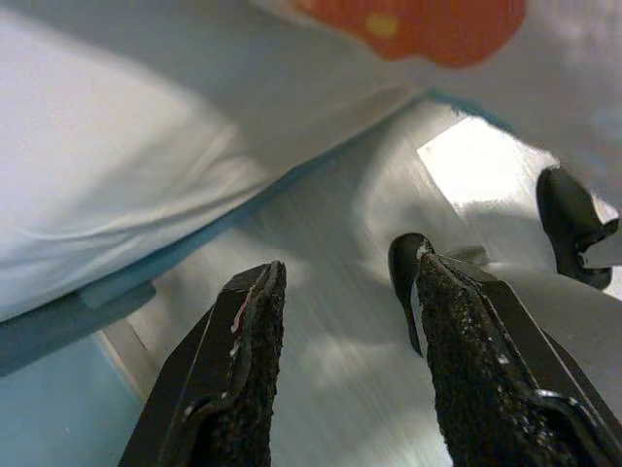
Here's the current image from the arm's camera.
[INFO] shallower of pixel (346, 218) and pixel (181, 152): pixel (181, 152)
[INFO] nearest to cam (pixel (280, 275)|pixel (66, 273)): pixel (280, 275)
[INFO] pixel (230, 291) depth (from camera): 8.4 cm
